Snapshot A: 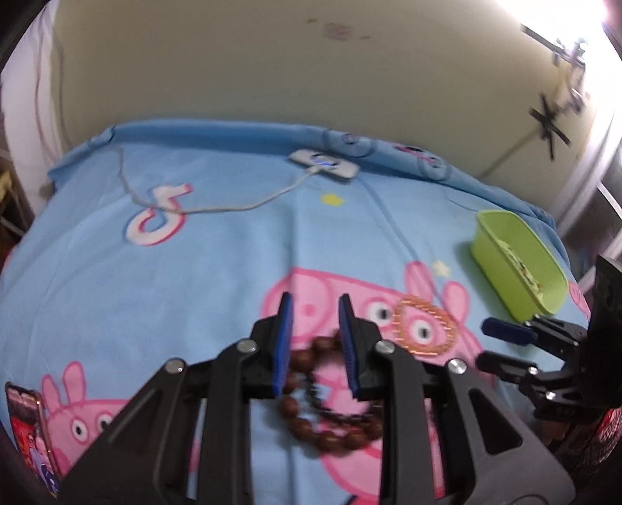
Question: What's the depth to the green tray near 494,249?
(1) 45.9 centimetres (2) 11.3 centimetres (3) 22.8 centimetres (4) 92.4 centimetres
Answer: (3) 22.8 centimetres

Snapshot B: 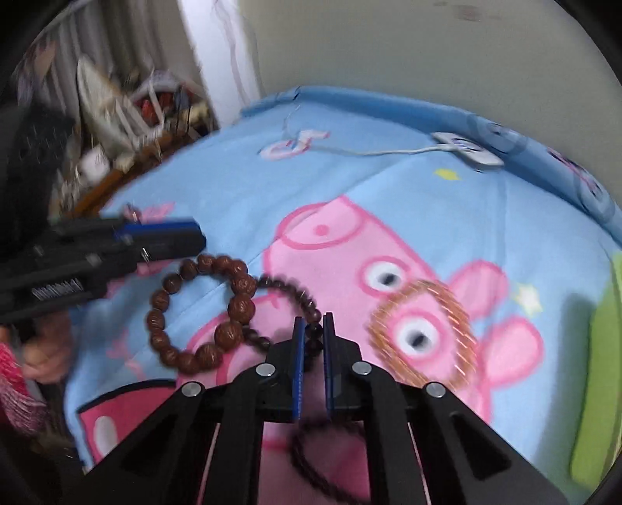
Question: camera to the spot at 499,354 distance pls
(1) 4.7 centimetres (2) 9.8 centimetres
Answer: (2) 9.8 centimetres

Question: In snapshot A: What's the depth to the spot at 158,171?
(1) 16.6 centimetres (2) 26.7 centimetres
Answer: (2) 26.7 centimetres

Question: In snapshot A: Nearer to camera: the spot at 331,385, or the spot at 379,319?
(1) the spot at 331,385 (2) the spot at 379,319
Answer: (1) the spot at 331,385

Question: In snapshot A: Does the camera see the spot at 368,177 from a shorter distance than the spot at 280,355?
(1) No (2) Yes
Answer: (1) No

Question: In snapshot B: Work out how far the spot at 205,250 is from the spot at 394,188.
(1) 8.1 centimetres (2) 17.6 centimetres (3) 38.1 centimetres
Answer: (2) 17.6 centimetres

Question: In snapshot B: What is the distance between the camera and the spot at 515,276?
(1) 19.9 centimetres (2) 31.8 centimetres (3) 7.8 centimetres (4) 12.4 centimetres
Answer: (4) 12.4 centimetres

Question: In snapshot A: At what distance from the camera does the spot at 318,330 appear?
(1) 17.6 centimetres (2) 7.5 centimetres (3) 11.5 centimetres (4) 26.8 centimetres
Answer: (1) 17.6 centimetres

